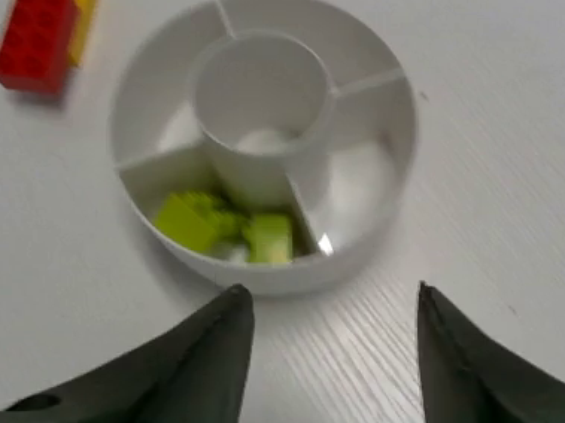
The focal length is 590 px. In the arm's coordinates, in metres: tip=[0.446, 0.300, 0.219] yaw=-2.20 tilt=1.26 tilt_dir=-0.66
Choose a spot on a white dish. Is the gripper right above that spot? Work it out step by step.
White dish: at (373, 99)
Going straight down, the gripper lands at: (315, 387)
Error right in the image: about 0.023 m
Error up in the image: about 0.134 m
Image right, in the arm's axes = (cos(yaw), sin(yaw)) = (cos(-2.20), sin(-2.20)) = (-0.589, -0.808)
Image up, in the arm's axes = (-sin(yaw), cos(yaw)) = (0.808, -0.589)
Move = error right * image right + error up * image up = 0.023 * (-0.589, -0.808) + 0.134 * (0.808, -0.589) = (0.095, -0.098) m
Goal = tip + move = (0.446, 0.300) + (0.095, -0.098) = (0.541, 0.202) m
Length of the move = sqrt(0.095^2 + (-0.098)^2) = 0.136 m
Lined up (within 0.02 m)? 0.136 >= 0.02, so no
